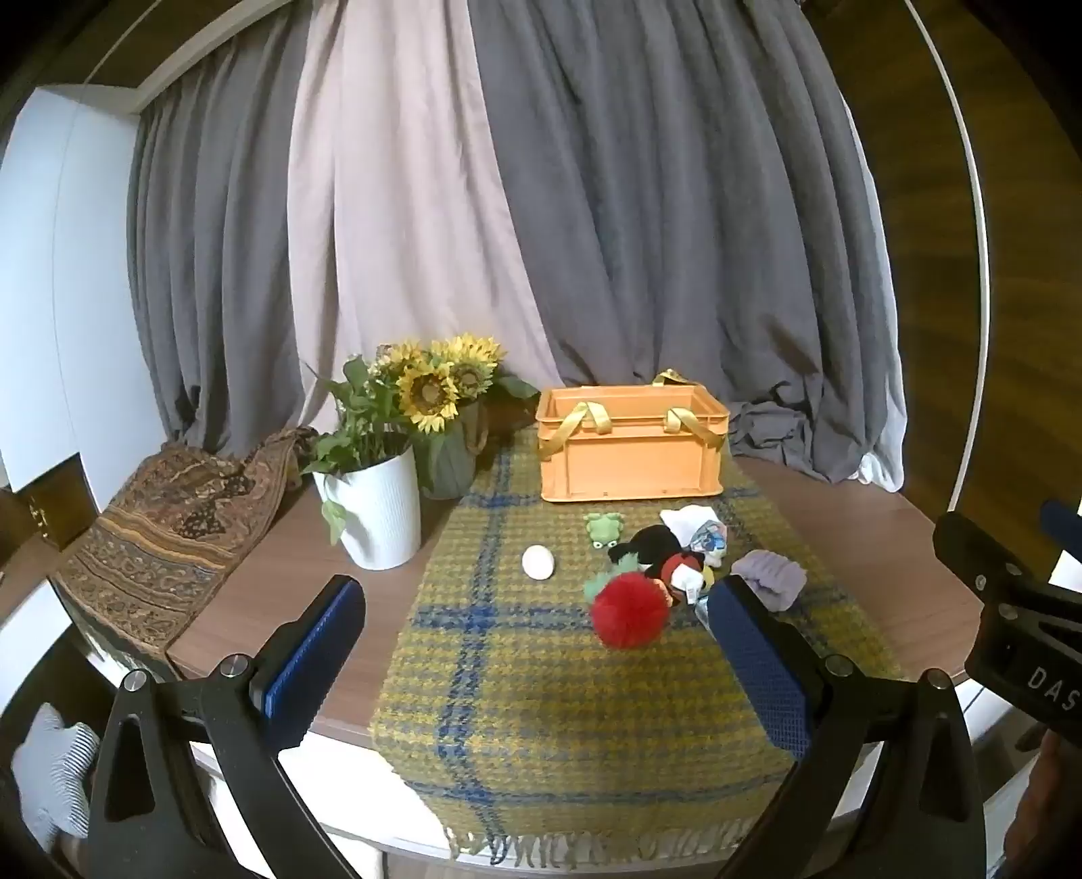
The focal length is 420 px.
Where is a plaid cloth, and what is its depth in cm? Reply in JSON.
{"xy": [542, 710], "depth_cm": 31.2}
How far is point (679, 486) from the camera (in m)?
0.626
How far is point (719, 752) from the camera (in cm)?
25.3
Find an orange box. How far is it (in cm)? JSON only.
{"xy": [633, 447], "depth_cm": 60.1}
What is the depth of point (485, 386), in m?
0.588
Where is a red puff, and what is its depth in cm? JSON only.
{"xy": [629, 609], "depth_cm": 35.9}
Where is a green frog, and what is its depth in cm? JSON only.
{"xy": [604, 528], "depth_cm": 53.0}
